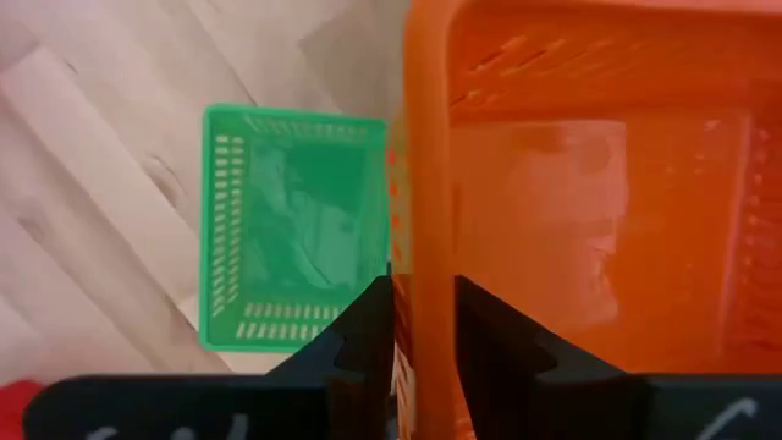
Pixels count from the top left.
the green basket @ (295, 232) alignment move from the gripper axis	Left 80mm / down 56mm
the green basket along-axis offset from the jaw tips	179mm
